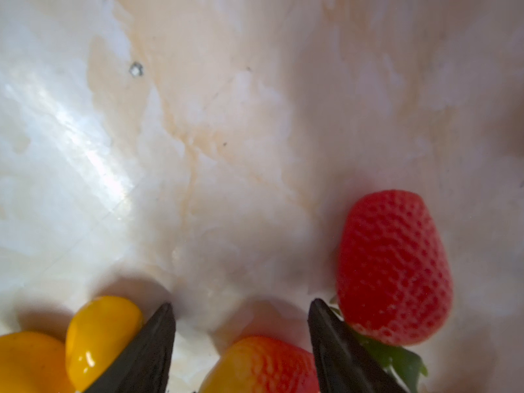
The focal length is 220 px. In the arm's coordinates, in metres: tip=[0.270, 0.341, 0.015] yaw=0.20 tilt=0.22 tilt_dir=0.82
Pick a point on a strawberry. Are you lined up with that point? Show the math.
Strawberry: at (395, 285)
Where the gripper would land: (242, 308)
Gap right in the image: about 0.043 m
Gap up in the image: about 0.030 m
Image right, in the arm's axes = (cos(yaw), sin(yaw)) = (cos(0.20), sin(0.20)) = (0.980, 0.199)
Image up, in the arm's axes = (-sin(yaw), cos(yaw)) = (-0.199, 0.980)
Move = gap right * image right + gap up * image up = 0.043 * (0.980, 0.199) + 0.030 * (-0.199, 0.980) = (0.036, 0.038) m
Goal = tip + move = (0.270, 0.341) + (0.036, 0.038) = (0.306, 0.379) m
Distance to move = sqrt(0.036^2 + 0.038^2) = 0.052 m
Lined up (within 0.02 m)? 0.052 >= 0.02, so no
